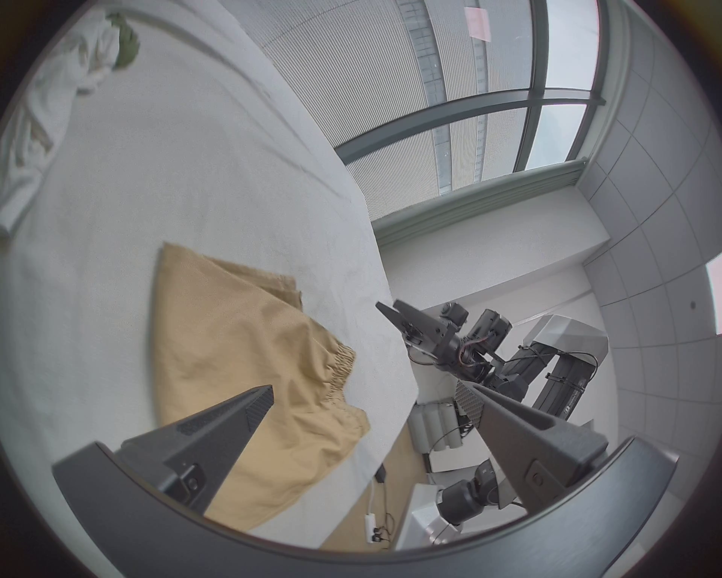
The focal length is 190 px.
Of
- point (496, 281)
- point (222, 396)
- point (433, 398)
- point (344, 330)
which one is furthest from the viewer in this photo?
point (433, 398)

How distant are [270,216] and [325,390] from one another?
0.286m

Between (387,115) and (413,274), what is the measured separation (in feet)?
4.561

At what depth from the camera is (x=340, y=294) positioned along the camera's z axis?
1.516 ft

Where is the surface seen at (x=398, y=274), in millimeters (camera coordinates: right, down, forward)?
(380, -150, 1966)

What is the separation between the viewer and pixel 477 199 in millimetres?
1562

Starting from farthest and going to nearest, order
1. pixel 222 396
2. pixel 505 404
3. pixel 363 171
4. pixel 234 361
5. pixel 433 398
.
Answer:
pixel 433 398 → pixel 363 171 → pixel 234 361 → pixel 222 396 → pixel 505 404

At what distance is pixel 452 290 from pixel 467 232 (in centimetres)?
62.3

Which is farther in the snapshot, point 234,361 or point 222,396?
point 234,361

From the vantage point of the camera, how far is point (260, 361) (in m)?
0.167

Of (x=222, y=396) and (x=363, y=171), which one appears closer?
(x=222, y=396)

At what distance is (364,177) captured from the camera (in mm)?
1339

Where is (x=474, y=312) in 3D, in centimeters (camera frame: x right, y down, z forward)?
(144.7, 29.3, 226.9)

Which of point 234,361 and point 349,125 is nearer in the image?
point 234,361

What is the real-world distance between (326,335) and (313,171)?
52.7 cm

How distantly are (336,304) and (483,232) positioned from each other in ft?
6.369

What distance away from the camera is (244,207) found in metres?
0.245

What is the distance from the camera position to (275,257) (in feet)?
0.935

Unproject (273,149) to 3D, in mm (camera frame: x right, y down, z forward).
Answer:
(-194, -312, 355)

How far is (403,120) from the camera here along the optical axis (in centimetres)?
100.3

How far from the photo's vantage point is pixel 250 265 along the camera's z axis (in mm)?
233

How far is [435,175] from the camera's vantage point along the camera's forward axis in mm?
1396

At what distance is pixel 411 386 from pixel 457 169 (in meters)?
1.646
